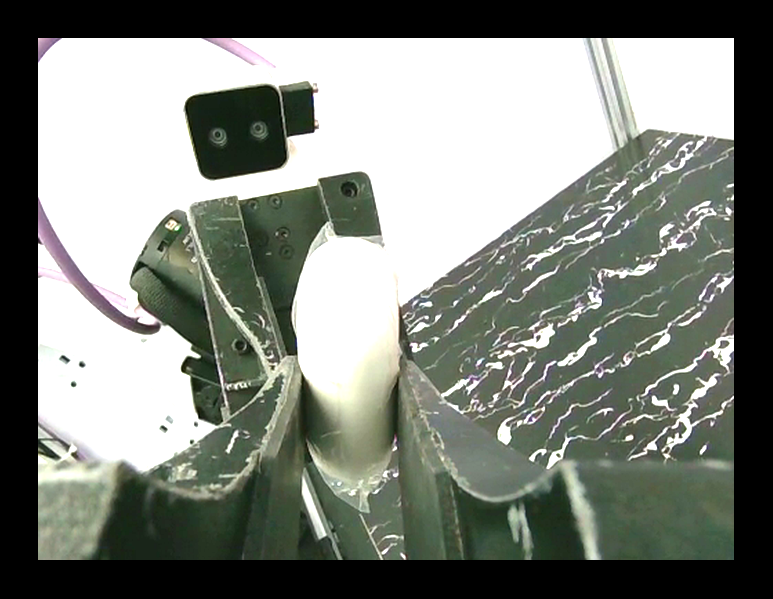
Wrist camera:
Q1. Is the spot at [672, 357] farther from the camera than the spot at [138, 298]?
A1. yes

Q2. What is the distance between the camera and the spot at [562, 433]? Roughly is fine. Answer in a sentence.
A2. The depth of the spot at [562, 433] is 55 centimetres.

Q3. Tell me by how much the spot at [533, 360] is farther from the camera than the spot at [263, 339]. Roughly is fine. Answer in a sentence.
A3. The offset in depth of the spot at [533, 360] relative to the spot at [263, 339] is 46 centimetres.

